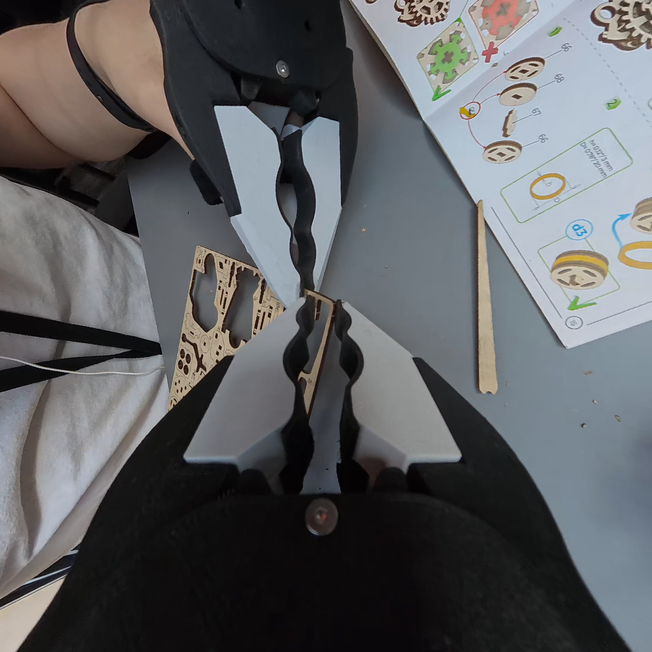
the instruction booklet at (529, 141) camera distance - 142 millimetres
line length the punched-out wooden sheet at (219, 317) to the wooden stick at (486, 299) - 189 millimetres
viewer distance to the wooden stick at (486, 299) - 148 millimetres
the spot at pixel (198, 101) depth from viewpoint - 106 millimetres
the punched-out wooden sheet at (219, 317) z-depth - 222 millimetres
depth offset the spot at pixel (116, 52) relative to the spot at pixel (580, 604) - 97 millimetres
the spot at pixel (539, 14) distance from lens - 140 millimetres
